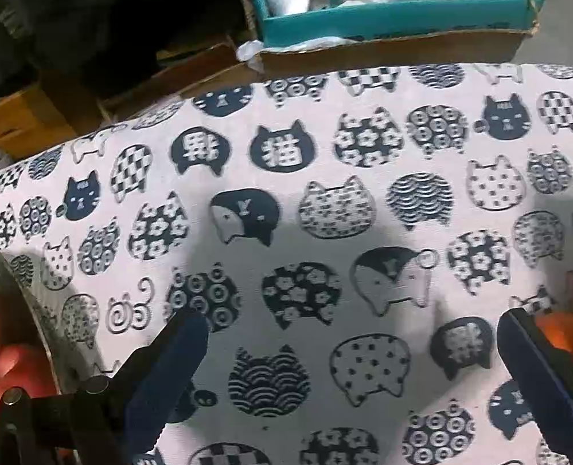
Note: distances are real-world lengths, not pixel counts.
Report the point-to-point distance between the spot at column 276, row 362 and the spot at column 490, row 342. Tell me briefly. ~11.4cm
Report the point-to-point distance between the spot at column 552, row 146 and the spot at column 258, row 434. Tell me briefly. ~25.5cm
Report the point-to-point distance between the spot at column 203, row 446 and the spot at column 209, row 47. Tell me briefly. ~66.4cm
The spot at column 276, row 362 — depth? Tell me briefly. Around 16.0cm.
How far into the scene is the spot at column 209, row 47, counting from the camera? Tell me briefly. The depth is 61.1cm.
